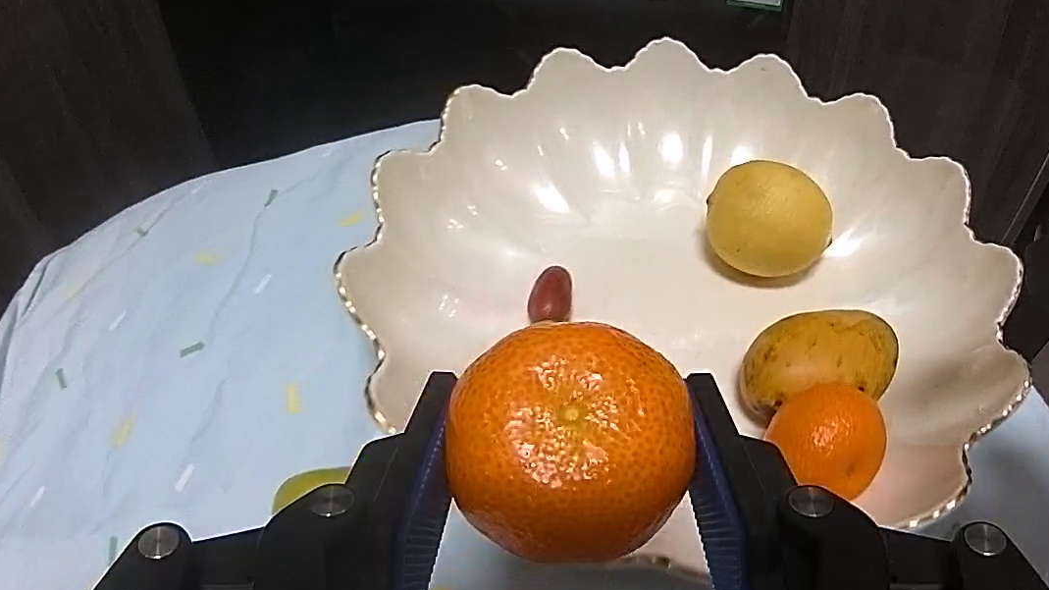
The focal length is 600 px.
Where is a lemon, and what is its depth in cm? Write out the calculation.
Pixel: (770, 220)
Edges: (769, 161), (769, 277)
Apparent size = 277 - 161 = 116 px
True size ≈ 5.4 cm
Depth = focal length · true size / apparent size = 600 · 5.4 / 116 = 27.9 cm
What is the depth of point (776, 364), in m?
0.22
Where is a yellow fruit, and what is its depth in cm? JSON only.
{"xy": [809, 348], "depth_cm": 22.0}
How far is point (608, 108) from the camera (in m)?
0.33
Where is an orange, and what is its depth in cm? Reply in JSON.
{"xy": [568, 428], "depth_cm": 9.0}
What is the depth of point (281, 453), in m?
0.23
